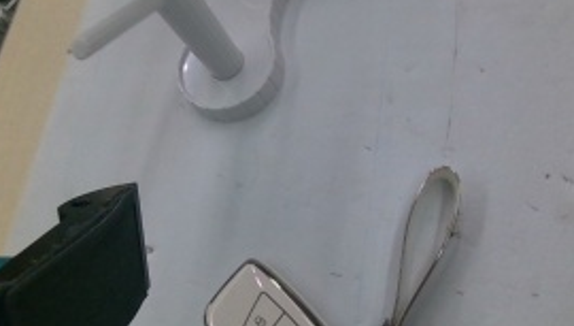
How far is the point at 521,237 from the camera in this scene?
0.201m

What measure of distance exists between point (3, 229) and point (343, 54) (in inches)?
8.89

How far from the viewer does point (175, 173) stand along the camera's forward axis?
26.0 centimetres

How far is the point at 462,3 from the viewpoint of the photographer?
0.247 metres

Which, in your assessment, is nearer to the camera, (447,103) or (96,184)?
(447,103)

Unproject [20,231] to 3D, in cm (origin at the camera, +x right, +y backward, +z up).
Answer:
(-15.3, -27.5, -3.9)

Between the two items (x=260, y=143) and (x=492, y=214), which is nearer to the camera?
(x=492, y=214)

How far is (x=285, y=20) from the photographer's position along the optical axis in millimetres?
273

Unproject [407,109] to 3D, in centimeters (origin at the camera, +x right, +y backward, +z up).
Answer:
(6.2, -23.5, 2.7)

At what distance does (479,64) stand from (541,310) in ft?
0.401

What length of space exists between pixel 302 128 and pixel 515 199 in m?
0.111

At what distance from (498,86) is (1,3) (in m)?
1.263

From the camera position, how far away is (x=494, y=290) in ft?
0.646

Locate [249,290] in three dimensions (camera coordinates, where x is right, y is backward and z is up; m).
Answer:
(-0.017, -0.211, -0.058)

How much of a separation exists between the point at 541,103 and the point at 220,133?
167 millimetres

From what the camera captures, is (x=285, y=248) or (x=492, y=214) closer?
(x=492, y=214)

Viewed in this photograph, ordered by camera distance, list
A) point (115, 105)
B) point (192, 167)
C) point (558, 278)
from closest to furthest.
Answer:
point (558, 278)
point (192, 167)
point (115, 105)

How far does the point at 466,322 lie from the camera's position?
7.71 inches

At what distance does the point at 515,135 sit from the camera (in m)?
0.216

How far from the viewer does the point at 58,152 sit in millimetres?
286

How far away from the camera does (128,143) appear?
0.900 feet

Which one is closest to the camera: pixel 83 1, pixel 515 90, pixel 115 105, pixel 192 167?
pixel 515 90

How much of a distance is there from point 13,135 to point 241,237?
18.1 cm
